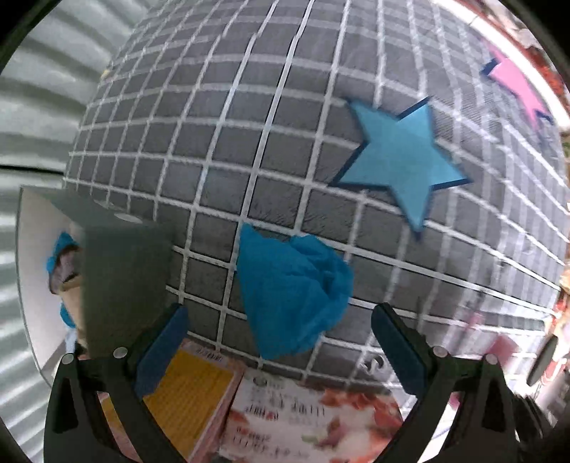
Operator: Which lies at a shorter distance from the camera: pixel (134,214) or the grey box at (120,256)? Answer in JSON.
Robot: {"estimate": "grey box at (120,256)"}
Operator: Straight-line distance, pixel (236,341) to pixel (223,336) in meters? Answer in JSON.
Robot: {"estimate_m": 0.012}
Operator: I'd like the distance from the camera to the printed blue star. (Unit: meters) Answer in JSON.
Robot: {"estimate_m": 0.147}
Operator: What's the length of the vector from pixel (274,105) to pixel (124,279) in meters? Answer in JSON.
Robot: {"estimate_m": 0.175}
